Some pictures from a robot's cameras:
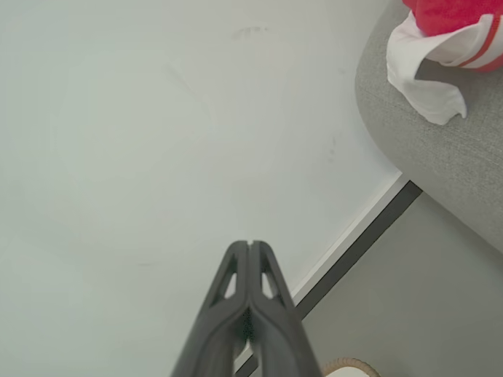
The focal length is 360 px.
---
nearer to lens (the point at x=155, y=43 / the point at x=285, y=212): the point at x=155, y=43
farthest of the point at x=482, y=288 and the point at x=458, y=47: the point at x=482, y=288
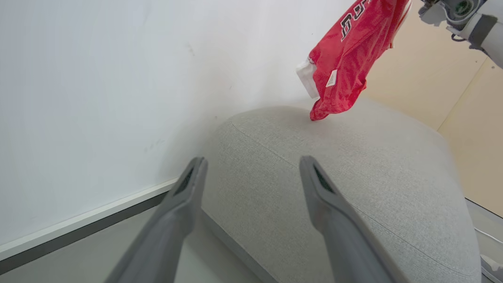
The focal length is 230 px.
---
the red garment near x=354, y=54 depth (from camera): 457 mm
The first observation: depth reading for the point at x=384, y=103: 354 mm
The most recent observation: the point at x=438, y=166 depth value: 522 mm
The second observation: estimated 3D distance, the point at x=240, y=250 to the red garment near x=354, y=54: 479 mm
